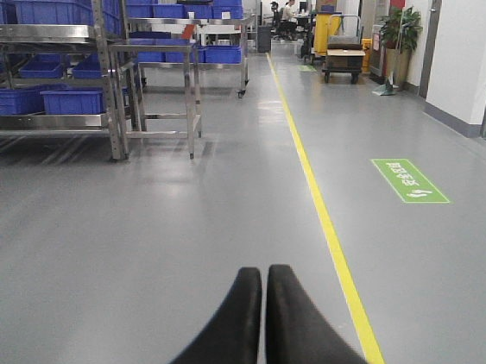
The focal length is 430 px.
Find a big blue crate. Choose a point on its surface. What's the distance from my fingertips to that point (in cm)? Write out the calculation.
Where the fingertips would meet: at (267, 294), depth ≈ 12.0 cm
Big blue crate: at (73, 101), depth ≈ 272.6 cm
Forward = object depth − fingertip depth = 272.6 − 12.0 = 260.6 cm
Right of the fingertips ≈ -122.2 cm
Down from the fingertips ≈ -58.0 cm
Distance = √(forward² + right² + down²) = √(260.6² + (-122.2)² + (-58.0)²) = 293.6 cm
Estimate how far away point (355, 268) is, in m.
1.789
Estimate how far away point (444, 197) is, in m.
2.479
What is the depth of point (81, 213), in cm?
224.1
